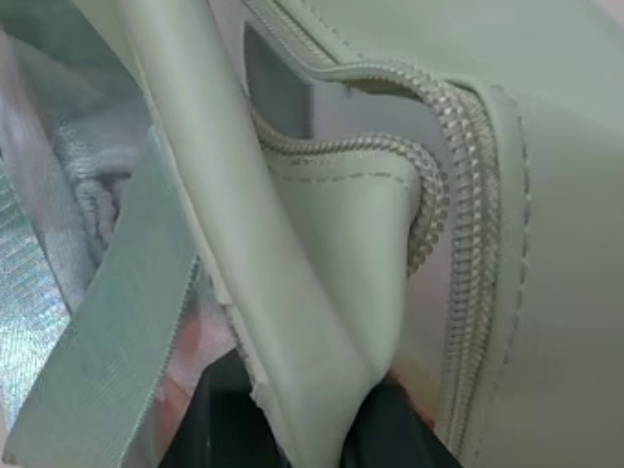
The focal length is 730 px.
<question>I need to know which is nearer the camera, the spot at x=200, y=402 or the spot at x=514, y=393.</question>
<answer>spot at x=200, y=402</answer>
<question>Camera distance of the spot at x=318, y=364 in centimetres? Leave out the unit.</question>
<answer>6.9</answer>
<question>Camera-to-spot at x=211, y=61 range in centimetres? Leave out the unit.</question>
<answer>8.0</answer>
